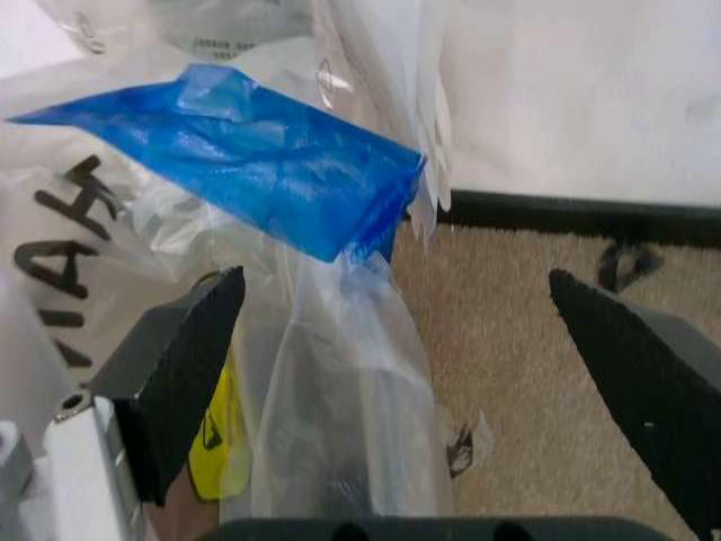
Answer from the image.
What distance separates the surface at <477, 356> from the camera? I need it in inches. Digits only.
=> 16.5
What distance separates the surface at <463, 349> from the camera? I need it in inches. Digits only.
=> 16.7
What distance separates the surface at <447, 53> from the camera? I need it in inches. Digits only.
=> 12.1
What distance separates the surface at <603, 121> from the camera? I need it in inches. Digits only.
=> 12.7
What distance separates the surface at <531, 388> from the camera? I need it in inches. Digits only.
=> 15.8
